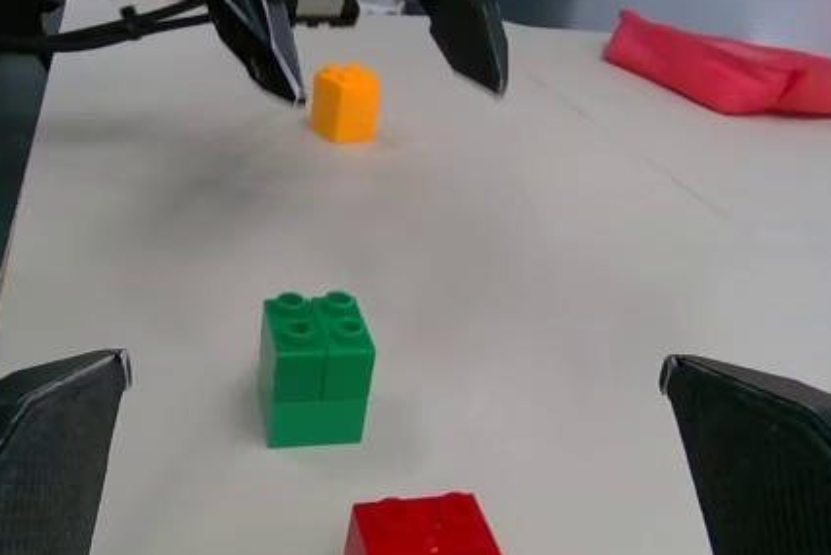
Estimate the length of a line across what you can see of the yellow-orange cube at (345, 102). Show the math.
Actual size: about 4.5 cm
Edge pixels: (343, 143), (348, 63)
Apparent size = sqrt((348 - 343)^2 + (143 - 63)^2) = 80 px
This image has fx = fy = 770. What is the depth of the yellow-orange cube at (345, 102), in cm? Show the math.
Depth = focal length * actual size / apparent size = 770 * 4.5 / 80 = 43.3 cm
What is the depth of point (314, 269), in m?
0.331
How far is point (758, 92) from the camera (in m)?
0.661
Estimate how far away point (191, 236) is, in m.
0.341
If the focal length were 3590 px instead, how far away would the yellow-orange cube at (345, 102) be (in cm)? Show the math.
Depth = focal length * actual size / apparent size = 3590 * 4.5 / 80 = 201.9 cm
